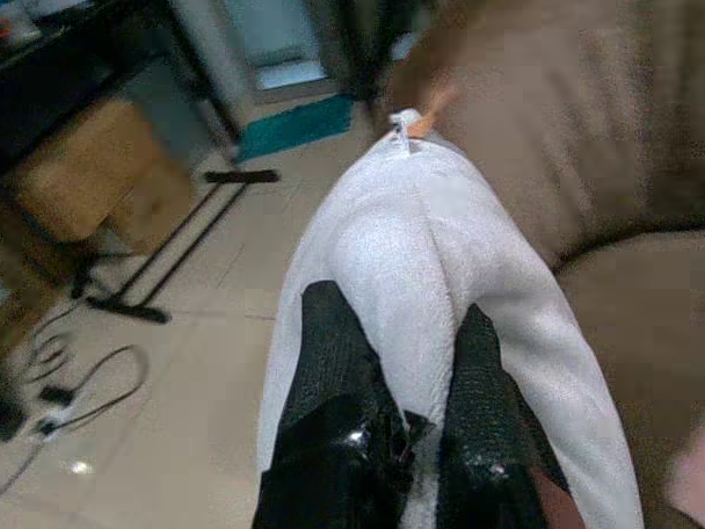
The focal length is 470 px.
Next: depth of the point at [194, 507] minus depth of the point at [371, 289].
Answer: About 846 millimetres further away.
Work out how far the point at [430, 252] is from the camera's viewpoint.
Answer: 70 millimetres, roughly.
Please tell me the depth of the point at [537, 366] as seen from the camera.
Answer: Approximately 112 millimetres.
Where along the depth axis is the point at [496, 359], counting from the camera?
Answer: Roughly 66 millimetres from the viewpoint.
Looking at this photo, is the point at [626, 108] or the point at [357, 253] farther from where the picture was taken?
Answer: The point at [626, 108] is further.
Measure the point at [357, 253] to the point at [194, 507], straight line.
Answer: My estimate is 1014 millimetres.
